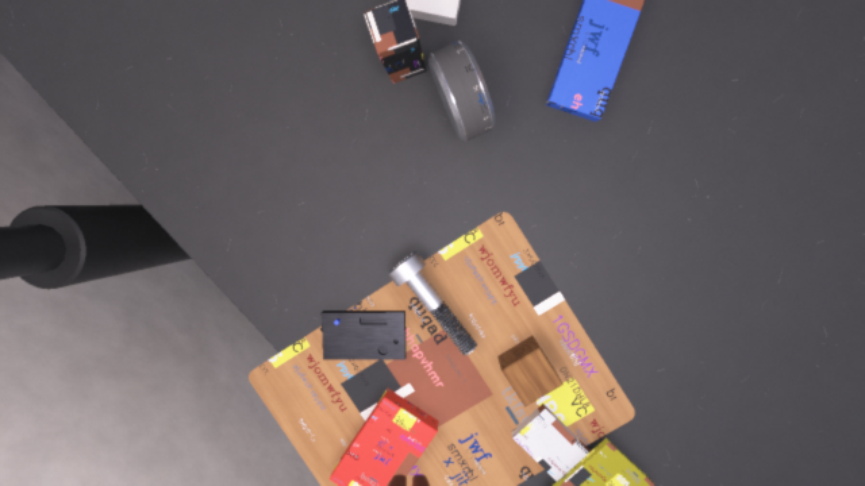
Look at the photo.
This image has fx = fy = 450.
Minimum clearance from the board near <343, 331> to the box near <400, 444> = 0.034 metres
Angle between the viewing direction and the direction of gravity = 6 deg
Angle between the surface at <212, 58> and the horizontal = 0 deg
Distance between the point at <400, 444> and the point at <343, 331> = 0.133 metres
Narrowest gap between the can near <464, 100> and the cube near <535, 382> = 0.211 metres
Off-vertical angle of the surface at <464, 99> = 71 deg
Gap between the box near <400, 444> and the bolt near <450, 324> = 0.082 metres
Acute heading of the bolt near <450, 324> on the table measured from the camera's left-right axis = 52 deg
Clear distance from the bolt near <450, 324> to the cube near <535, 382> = 0.029 metres
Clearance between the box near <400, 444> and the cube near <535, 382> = 0.093 metres
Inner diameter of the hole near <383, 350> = 0.011 metres
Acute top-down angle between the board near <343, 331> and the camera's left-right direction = 1 deg
